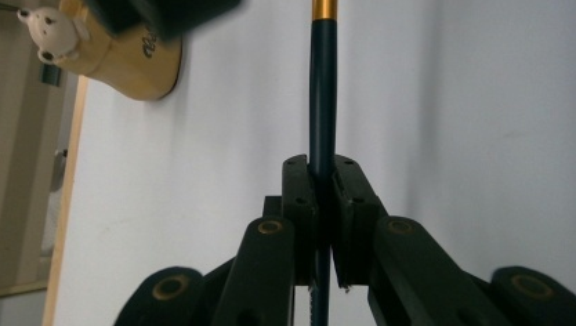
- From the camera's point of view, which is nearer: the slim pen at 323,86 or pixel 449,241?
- The slim pen at 323,86.
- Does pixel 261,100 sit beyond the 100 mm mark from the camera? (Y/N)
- Y.
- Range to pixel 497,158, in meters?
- 0.125 m.
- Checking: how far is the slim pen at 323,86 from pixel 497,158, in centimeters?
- 9.2 cm.
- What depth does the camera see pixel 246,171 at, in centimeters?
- 20.5 cm.
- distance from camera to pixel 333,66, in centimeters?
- 8.1 cm.
